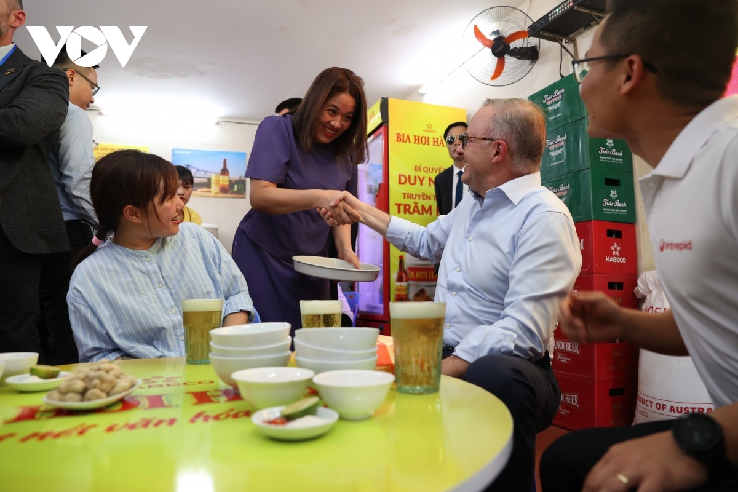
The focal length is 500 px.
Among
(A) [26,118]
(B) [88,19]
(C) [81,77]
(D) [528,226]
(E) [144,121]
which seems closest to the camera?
(D) [528,226]

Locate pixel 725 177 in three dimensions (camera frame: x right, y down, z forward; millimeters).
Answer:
(533, -103, 745)

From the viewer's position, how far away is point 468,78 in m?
5.41

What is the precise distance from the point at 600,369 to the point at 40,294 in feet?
10.3

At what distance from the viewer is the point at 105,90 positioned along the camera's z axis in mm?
6527

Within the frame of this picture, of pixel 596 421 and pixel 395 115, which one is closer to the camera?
pixel 596 421

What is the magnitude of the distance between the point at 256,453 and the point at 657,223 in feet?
2.56

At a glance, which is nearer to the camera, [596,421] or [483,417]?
[483,417]

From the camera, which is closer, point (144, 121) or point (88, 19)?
point (88, 19)

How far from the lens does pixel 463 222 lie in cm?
187

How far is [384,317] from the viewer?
5.36 meters

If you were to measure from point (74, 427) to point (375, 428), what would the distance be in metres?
0.41

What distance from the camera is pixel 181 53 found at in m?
5.41

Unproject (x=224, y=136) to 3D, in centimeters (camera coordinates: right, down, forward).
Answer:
(-234, -177, 804)

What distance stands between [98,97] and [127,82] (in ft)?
2.76

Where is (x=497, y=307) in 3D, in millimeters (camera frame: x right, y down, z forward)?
(408, 196, 1577)

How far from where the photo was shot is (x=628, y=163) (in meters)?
3.34

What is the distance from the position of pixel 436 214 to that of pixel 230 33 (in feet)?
9.15

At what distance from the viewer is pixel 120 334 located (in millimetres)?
1450

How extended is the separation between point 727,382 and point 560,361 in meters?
2.65

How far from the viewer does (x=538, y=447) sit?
269cm

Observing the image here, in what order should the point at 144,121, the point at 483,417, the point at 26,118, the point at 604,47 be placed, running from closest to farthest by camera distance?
the point at 483,417, the point at 604,47, the point at 26,118, the point at 144,121

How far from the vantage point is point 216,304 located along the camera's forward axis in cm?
118
